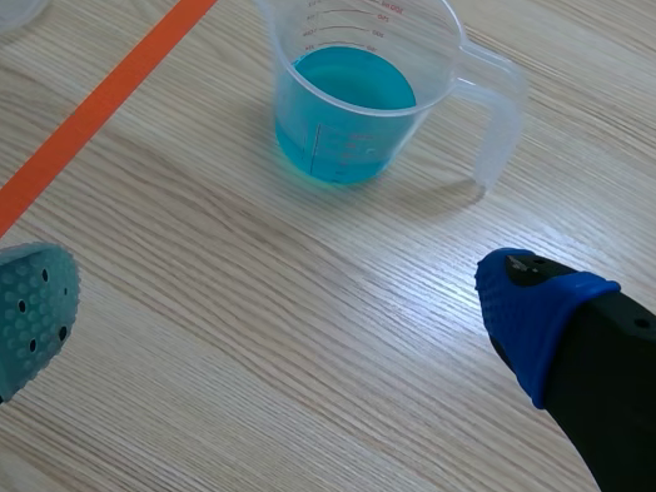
From the lens, point column 281, row 125 is about twenty-seven centimetres away.
The depth at point column 6, row 366 is nine centimetres.
Measured point to point, point column 480, row 200 and point column 377, row 456 are sixteen centimetres apart.
Measured from the camera, point column 224, row 217 is twenty-eight centimetres away.
Between point column 117, row 447 and point column 480, row 200, the lens is nearest to point column 117, row 447.
The estimated depth of point column 218, row 297 from the camera is twenty-six centimetres.
